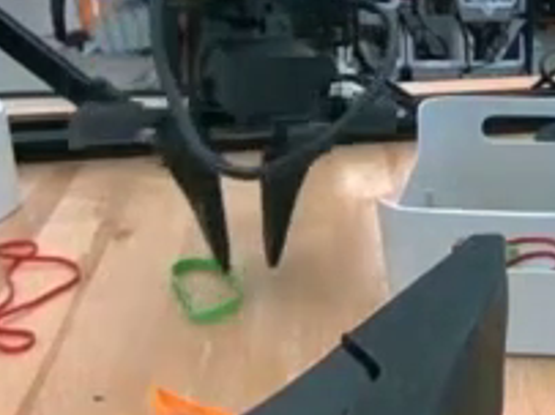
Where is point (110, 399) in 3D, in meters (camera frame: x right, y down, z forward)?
(-0.072, 0.087, 0.450)

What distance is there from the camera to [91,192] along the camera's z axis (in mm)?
698

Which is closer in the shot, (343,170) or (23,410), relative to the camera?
(23,410)

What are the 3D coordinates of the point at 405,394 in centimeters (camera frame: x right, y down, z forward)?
(1.0, 1.4, 6.7)

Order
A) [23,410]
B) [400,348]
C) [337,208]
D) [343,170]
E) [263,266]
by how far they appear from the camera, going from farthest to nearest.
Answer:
[343,170], [337,208], [263,266], [23,410], [400,348]

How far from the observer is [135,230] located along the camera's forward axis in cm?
62.7

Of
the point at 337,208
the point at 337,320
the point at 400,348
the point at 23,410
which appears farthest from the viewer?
the point at 337,208

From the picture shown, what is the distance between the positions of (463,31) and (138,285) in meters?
1.989

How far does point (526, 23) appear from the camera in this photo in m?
2.316

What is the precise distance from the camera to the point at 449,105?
1.877 feet

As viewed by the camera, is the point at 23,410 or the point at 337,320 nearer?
the point at 23,410

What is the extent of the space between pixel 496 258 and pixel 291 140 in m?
0.433

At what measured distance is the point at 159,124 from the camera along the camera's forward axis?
51.4 centimetres

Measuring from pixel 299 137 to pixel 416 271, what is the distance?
0.135m

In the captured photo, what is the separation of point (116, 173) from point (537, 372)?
16.02 inches

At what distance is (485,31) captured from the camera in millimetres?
2380

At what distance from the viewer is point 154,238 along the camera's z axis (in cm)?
61.0

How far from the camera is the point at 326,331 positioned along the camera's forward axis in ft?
1.582

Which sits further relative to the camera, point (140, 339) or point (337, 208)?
point (337, 208)

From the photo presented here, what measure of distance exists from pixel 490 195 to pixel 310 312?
6.38 inches

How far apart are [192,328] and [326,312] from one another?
70 mm

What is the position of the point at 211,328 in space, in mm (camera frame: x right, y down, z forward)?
(-31, 63, 499)

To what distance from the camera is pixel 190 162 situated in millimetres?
518
